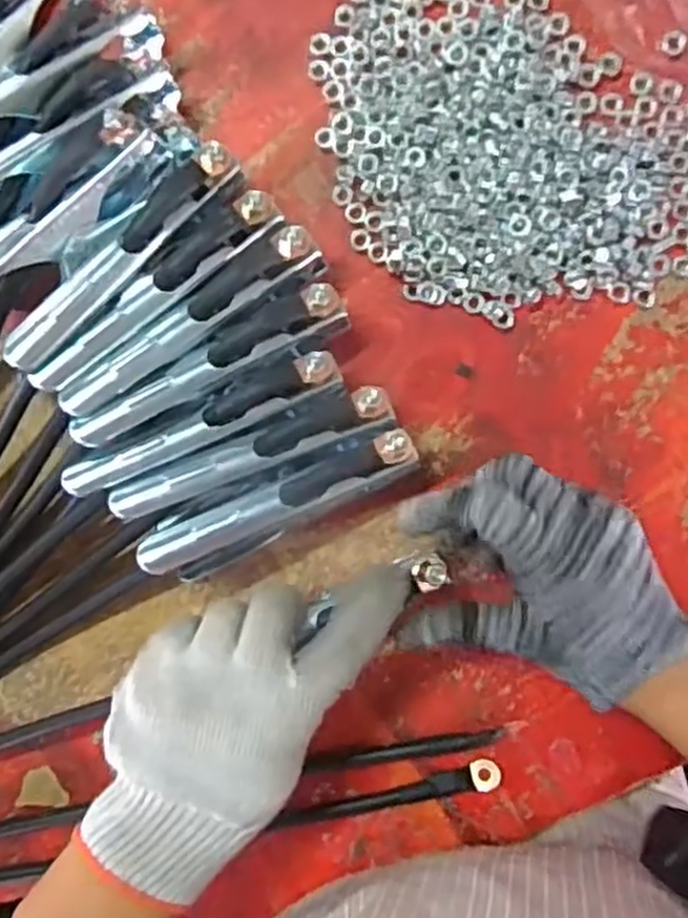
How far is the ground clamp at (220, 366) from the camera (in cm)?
37.1
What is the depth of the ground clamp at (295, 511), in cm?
37.5
